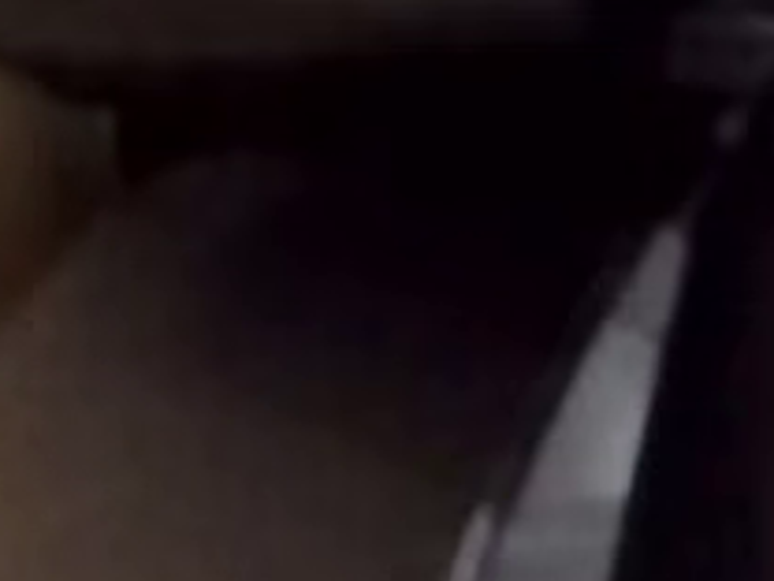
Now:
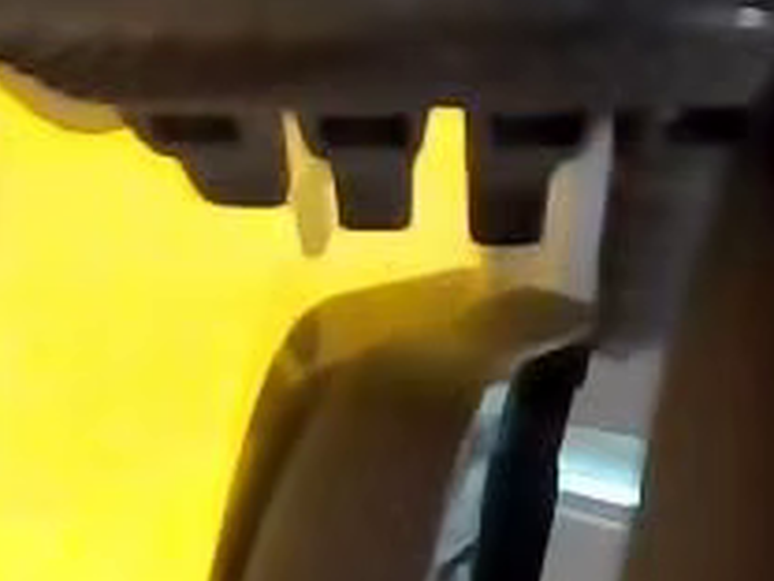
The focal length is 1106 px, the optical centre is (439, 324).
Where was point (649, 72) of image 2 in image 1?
on the gripper
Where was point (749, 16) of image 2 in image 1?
on the gripper
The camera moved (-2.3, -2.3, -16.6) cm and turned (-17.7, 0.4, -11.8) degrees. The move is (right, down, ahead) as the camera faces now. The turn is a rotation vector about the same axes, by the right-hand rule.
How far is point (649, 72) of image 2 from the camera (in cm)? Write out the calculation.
Match in image 1: it moves with the camera, so can't triangulate
Estimated depth ~ 6.8 cm
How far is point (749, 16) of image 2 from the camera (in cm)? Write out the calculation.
Match in image 1: it moves with the camera, so can't triangulate
Estimated depth ~ 5.7 cm
